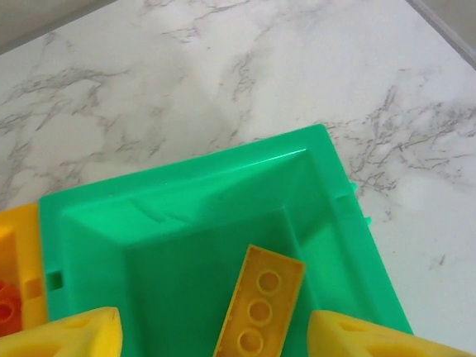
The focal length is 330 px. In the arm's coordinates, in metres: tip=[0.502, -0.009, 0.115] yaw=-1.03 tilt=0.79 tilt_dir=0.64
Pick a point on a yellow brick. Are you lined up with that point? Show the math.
Yellow brick: pixel (262, 310)
Spot straight below the gripper: (231, 324)
Error right in the image ≈ 0.016 m
Error up in the image ≈ 0.007 m
Image right, in the arm's axes = (cos(yaw), sin(yaw)) = (cos(-1.03), sin(-1.03)) = (0.515, -0.857)
Image up, in the arm's axes = (-sin(yaw), cos(yaw)) = (0.857, 0.515)
Move = error right × image right + error up × image up = 0.016 × (0.515, -0.857) + 0.007 × (0.857, 0.515) = (0.014, -0.010) m
Target = tip + move = (0.502, -0.009) + (0.014, -0.010) = (0.516, -0.019) m
Length of the move = √(0.014² + (-0.010)²) = 0.017 m
Lined up (within 0.02 m)? 0.017 < 0.02, so yes
